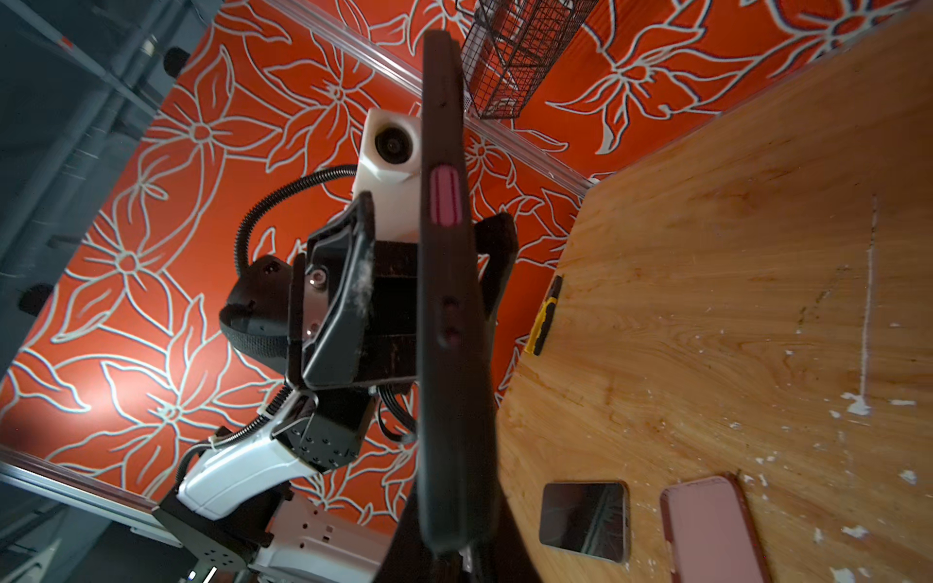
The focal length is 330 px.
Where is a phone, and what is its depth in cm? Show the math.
Pixel: (714, 547)
Edge pixels: (667, 541), (753, 527)
Apparent size = √((753 − 667)² + (541 − 527)²) = 87 px
Real size ≈ 7.5 cm
Depth = focal length × real size / apparent size = 330 × 7.5 / 87 = 28.4 cm
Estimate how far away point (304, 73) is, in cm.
75.6
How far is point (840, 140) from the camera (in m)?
0.321
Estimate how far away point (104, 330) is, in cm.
65.6
